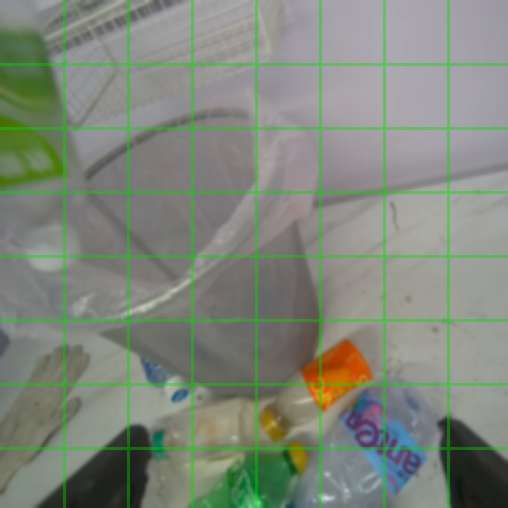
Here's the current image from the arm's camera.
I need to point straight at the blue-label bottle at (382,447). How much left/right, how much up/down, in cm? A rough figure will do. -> 10cm to the right and 21cm down in the tool frame.
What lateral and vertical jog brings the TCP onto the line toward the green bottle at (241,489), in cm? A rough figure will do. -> About 5cm to the left and 27cm down.
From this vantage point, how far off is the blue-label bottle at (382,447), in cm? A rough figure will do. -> 32cm from the camera.
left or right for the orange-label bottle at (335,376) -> Going by the photo, right.
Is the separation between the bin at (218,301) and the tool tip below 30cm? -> Yes.
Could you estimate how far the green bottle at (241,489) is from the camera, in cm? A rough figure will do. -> I'd estimate 33cm.
